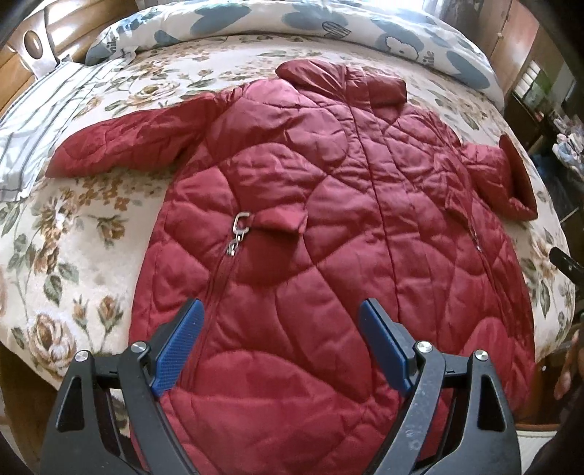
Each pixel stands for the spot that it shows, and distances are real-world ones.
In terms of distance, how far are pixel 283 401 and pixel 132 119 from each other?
17.93 inches

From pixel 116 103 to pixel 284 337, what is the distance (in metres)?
0.62

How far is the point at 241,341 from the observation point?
0.528ft

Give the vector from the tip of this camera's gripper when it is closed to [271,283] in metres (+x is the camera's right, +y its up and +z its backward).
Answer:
(-0.007, -0.001, -0.051)

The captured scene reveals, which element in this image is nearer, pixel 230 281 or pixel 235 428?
pixel 235 428

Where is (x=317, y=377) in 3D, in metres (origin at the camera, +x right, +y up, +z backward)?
(0.028, -0.107, -0.149)

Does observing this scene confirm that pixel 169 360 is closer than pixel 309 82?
Yes

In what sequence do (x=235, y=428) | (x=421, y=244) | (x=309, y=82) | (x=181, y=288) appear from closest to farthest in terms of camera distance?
1. (x=235, y=428)
2. (x=181, y=288)
3. (x=421, y=244)
4. (x=309, y=82)

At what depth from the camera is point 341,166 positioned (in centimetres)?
24.4

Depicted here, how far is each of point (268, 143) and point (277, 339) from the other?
0.663 feet

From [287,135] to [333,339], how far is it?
0.22 m

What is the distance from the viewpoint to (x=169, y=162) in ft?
0.77

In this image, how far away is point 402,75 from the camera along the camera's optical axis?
466mm

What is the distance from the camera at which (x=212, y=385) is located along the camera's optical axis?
0.14m

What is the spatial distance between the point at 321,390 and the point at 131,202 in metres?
0.31

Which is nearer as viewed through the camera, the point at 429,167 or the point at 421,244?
the point at 421,244

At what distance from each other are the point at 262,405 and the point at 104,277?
0.743 feet

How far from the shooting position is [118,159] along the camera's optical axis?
0.24 metres

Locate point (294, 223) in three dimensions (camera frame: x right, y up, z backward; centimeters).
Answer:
(1.1, 1.3, -18.3)

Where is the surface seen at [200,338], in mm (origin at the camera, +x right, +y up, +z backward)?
(-65, -80, -160)

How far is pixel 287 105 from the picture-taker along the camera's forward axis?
0.852ft

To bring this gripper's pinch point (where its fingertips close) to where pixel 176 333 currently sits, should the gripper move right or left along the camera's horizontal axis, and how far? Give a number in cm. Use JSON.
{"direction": "left", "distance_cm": 4.3}

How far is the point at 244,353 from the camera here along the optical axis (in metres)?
0.16

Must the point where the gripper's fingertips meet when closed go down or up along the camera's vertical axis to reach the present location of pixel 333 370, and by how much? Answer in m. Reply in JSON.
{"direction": "down", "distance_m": 0.068}

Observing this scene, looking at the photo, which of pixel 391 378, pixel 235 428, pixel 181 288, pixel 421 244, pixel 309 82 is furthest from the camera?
pixel 309 82

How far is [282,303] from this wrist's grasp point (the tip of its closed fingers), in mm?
46

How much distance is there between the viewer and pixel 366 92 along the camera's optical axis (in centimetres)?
31.7
